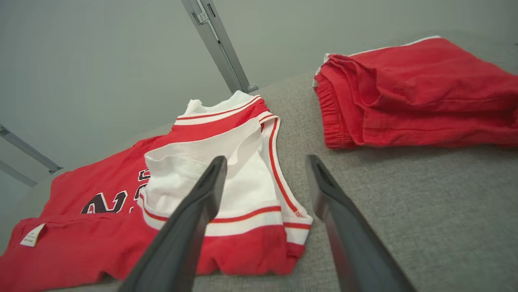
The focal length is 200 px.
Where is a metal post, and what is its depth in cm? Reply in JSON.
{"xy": [214, 40], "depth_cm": 58.2}
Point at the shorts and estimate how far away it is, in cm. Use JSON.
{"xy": [412, 93], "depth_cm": 13.0}
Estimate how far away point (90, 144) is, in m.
0.822
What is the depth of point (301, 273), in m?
0.126
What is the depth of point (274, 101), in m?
0.292
